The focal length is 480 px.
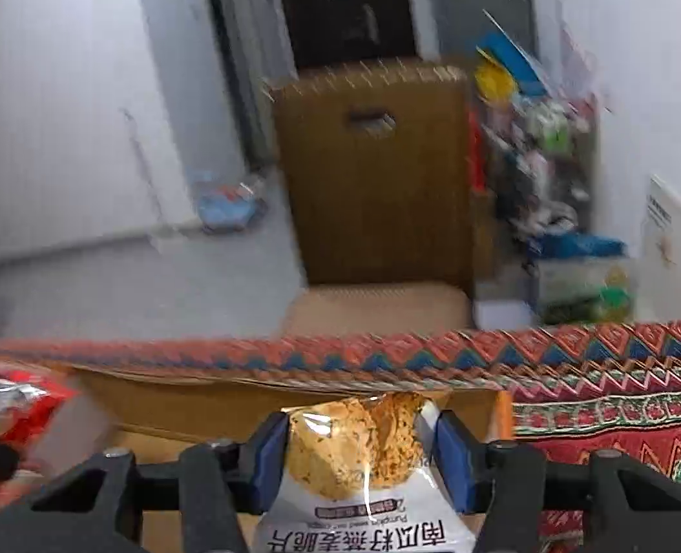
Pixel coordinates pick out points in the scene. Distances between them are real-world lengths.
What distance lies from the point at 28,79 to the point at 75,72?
0.414m

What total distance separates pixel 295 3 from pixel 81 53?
90.22 inches

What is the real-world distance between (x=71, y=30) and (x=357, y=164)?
2.330m

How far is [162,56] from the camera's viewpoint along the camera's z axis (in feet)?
7.567

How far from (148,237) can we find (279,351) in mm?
2660

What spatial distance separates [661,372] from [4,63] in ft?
11.278

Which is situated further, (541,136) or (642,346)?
(541,136)

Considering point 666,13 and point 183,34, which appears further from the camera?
point 183,34

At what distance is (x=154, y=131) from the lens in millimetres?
2427

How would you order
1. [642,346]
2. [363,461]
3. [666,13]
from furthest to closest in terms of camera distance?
[666,13] → [642,346] → [363,461]

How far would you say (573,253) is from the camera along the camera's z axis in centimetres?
134.1

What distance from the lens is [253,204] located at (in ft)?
8.866

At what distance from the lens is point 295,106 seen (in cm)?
90.0

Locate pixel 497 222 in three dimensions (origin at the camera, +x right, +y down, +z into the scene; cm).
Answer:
(68.3, -24.3, 201.6)

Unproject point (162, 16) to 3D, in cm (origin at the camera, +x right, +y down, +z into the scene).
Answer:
(-100.2, -146.6, 227.7)

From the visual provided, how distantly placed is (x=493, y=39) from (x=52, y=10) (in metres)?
2.437

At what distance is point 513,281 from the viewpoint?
1.783 m

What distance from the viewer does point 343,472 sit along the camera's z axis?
0.118 m

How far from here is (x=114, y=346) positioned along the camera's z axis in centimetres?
47.4

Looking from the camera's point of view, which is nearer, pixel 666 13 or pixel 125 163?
pixel 666 13

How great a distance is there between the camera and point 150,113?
2.373 m

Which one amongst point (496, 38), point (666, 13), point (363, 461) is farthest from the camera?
point (496, 38)

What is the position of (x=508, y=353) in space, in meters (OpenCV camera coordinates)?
(0.131, 0.059, 0.356)
